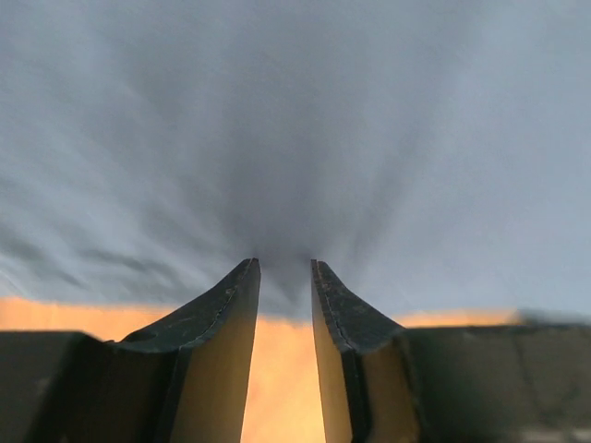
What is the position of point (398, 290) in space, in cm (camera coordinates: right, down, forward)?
(5.0, 3.1, 17.9)

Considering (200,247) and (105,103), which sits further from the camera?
(200,247)

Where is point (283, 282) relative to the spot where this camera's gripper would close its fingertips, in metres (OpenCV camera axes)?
(-0.001, 0.010, 0.022)

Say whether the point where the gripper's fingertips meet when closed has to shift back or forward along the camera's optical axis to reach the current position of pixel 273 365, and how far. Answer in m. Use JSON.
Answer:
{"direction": "forward", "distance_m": 0.065}

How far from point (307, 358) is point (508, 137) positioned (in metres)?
0.154

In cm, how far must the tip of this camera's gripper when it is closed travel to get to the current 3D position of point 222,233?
2.9

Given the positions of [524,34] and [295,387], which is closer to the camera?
[524,34]

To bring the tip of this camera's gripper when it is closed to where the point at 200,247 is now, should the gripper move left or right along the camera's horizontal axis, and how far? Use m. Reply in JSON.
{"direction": "left", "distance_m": 0.036}

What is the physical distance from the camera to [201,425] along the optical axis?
0.072 metres

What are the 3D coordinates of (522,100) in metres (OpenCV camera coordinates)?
(0.077, -0.043, 0.123)

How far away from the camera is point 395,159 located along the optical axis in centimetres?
13.5

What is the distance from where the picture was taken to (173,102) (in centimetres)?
11.8

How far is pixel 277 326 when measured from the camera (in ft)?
0.629

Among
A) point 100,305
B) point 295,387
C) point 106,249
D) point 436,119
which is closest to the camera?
point 436,119

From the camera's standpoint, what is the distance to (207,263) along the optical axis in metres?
0.162

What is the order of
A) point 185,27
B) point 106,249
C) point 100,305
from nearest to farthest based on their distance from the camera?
1. point 185,27
2. point 106,249
3. point 100,305

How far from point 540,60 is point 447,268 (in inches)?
3.62

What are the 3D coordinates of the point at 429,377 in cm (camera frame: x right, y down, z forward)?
(1.1, 1.3, 3.1)

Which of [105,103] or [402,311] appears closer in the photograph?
[105,103]

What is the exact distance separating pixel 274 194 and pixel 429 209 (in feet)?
0.212

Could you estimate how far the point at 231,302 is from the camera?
0.316 feet

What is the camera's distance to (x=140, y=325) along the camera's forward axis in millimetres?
187

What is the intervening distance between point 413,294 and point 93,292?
0.510 feet

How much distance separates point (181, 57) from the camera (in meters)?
0.110

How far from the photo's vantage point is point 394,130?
5.03 inches

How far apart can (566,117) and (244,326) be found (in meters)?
0.134

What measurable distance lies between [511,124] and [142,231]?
0.483 ft
